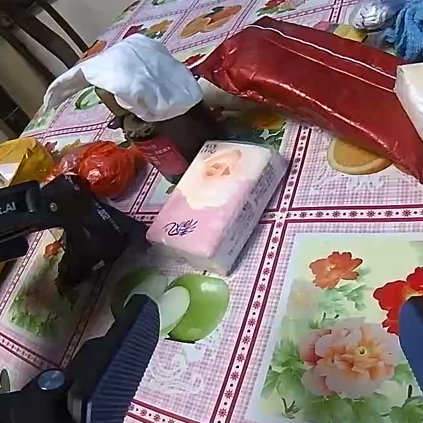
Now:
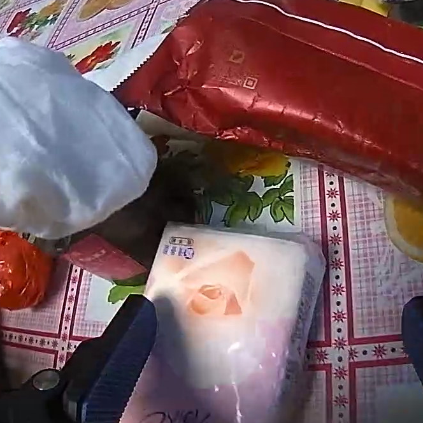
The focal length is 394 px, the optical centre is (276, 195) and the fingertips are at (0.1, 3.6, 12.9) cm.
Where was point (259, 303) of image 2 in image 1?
[239, 171]
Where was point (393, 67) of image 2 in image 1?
[337, 64]
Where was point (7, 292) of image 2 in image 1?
[102, 178]
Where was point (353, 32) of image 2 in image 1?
[318, 46]
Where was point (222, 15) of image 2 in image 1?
[250, 35]
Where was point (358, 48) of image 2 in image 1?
[319, 54]
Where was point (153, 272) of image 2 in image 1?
[193, 162]
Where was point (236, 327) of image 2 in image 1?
[224, 180]
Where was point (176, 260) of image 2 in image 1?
[206, 154]
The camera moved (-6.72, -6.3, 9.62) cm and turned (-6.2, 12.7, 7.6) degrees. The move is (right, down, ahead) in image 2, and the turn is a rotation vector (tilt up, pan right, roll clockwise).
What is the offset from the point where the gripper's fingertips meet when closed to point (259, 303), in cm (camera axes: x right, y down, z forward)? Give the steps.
In image 1: (239, 171)
Lens distortion: small
Corrected for the turn = (239, 171) rotated by (6.2, -12.7, -7.6) degrees = (141, 137)
Disparity in y = 137 - 303 = -166 px
Pixels from centre = 137 - 195 = -58 px
Depth = (focal length * move down - pixels from centre * move ahead) / disparity = (394 * (-6.3) - (-58) * 9.62) / (-166) = (-2482.2 - (-557.96)) / (-166) = -1924.24 / (-166) = 11.6 cm
Right of the camera = (x - centre x) * depth / focal length = (259 - 276) * 11.6 / 394 = -0.5 cm
Down from the camera = (y - centre y) * depth / focal length = (303 - 195) * 11.6 / 394 = 3.2 cm
Offset = (right, down, depth) - fingertips = (-0.5, 3.2, 11.6) - (0.1, 3.6, 12.9) = (-0.6, -0.4, -1.3) cm
Is that point where the fingertips would close? yes
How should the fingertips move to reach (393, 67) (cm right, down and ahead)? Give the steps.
In image 1: (337, 64)
Lens distortion: large, but it has little effect on this depth
Corrected for the turn = (337, 64) rotated by (6.2, -12.7, -7.6) degrees = (229, 14)
Disparity in x = 229 - 393 = -164 px
Pixels from centre = 229 - 276 = -47 px
Depth = (focal length * move right - pixels from centre * move ahead) / disparity = (394 * (-6.72) - (-47) * 9.62) / (-164) = (-2647.68 - (-452.14)) / (-164) = -2195.54 / (-164) = 13.4 cm
Right of the camera ~ 4.3 cm
Down from the camera ~ -4.7 cm
Offset = (right, down, depth) - fingertips = (4.3, -4.7, 13.4) - (0.1, 3.6, 12.9) = (4.2, -8.3, 0.5) cm
Is that point where the fingertips would close? no
